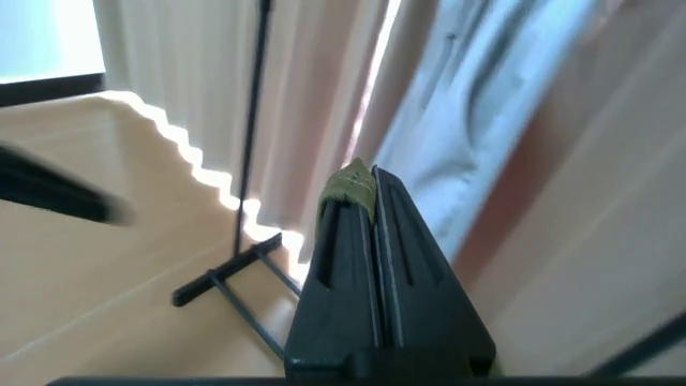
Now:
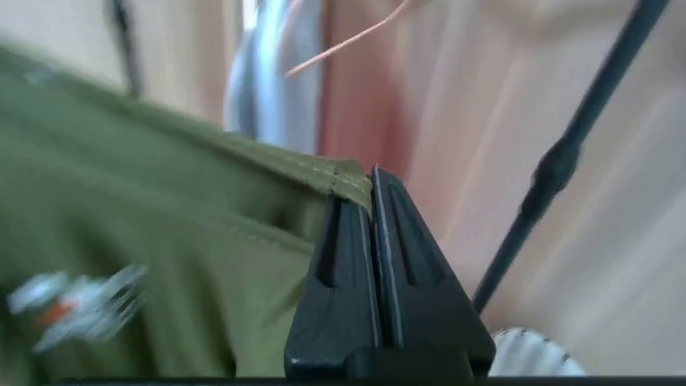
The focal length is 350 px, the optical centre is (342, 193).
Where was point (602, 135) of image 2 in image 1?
out of view
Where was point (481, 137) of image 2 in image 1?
[645, 188]
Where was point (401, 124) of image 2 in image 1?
[547, 151]
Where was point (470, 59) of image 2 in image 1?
[670, 97]
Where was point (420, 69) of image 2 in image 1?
[597, 95]
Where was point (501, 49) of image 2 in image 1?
out of view
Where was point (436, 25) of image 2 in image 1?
[640, 50]
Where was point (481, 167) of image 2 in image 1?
[630, 221]
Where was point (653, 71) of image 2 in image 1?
out of view
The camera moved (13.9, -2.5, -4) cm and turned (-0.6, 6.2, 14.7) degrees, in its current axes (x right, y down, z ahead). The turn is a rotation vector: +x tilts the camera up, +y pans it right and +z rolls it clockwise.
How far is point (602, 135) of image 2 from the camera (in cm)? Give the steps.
Same point in image 1: out of view, so can't triangulate
Depth ~ 53.3 cm
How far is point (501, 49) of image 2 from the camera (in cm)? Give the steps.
Same point in image 1: out of view, so can't triangulate
Depth ~ 51.2 cm
